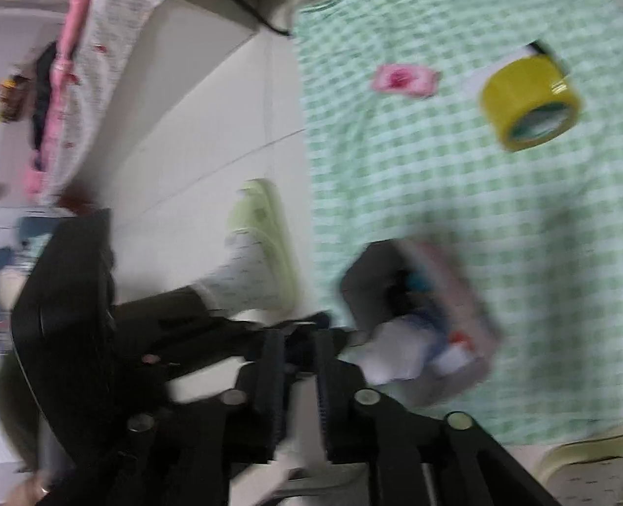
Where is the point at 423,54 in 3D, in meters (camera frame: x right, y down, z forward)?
(0.165, -0.289, 0.346)

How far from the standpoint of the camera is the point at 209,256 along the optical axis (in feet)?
2.199

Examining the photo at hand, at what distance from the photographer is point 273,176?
1.780ft

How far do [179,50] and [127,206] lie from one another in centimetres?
77.8

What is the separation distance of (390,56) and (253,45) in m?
0.399

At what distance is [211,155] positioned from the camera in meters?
0.695

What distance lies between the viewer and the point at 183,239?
757mm

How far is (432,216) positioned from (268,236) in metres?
0.263

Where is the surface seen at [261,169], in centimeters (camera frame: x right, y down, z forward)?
(-9.5, -16.1, 56.2)

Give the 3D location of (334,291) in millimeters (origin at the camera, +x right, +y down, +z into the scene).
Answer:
(35, 58, 451)

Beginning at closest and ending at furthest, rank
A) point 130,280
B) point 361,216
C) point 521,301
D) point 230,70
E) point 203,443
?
point 203,443 → point 521,301 → point 361,216 → point 230,70 → point 130,280

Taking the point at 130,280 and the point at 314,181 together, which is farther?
the point at 130,280

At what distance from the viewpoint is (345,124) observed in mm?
435

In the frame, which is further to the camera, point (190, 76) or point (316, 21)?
point (190, 76)

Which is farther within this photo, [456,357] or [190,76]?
[190,76]

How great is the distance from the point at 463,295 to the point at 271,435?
30.8 centimetres

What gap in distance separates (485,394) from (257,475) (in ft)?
1.891

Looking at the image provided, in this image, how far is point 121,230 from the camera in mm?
1174

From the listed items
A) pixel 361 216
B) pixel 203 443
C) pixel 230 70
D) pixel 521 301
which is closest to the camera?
pixel 203 443

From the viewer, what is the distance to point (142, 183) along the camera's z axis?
102.7 centimetres

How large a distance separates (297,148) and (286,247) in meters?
0.174

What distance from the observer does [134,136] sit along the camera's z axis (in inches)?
39.74

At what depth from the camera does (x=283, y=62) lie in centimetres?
52.9
